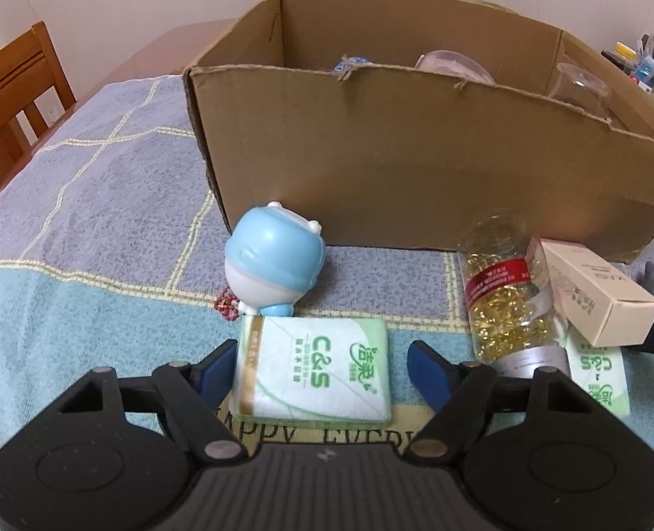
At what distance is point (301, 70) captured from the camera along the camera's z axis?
11.1cm

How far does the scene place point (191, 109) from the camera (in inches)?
5.07

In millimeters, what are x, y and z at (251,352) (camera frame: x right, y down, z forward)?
(-30, 35, 135)

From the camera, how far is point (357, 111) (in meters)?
0.122

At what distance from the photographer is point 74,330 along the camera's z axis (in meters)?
0.161

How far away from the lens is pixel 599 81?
0.589 ft

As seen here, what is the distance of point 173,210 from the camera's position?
0.705 ft

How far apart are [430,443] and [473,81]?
0.375ft

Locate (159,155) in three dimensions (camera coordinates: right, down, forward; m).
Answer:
(-0.136, -0.089, 0.252)

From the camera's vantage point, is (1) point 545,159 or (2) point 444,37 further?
(2) point 444,37

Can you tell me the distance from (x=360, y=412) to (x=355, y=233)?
0.094 metres

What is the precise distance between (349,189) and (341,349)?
71 mm

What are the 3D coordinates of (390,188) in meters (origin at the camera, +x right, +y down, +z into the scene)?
(0.028, -0.035, 0.154)

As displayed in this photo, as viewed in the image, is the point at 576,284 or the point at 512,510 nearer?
the point at 512,510

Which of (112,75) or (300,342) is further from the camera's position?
(112,75)

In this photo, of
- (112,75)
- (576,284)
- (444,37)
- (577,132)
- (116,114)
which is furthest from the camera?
(112,75)

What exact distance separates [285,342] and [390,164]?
0.085 m

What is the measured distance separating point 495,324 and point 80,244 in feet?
0.821

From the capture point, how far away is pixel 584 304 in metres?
0.125

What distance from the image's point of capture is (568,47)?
0.230 m

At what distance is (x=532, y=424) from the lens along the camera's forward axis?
6.1 cm

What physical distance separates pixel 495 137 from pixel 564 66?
0.171 meters

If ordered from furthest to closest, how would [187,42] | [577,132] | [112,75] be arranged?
[187,42] → [112,75] → [577,132]
